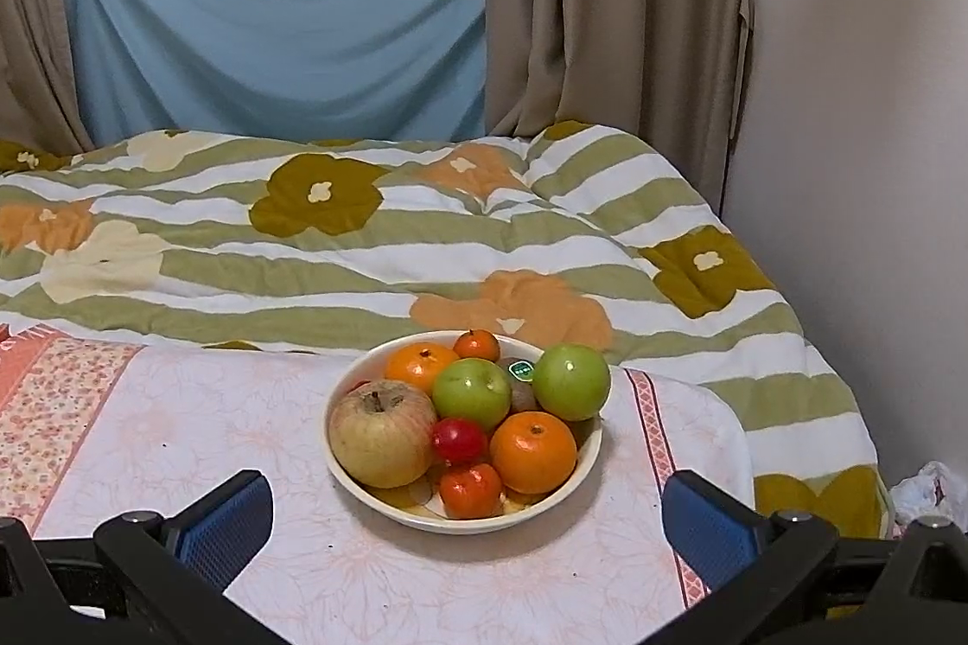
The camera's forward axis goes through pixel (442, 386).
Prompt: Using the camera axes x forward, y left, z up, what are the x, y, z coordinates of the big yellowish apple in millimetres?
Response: (396, 49, -67)

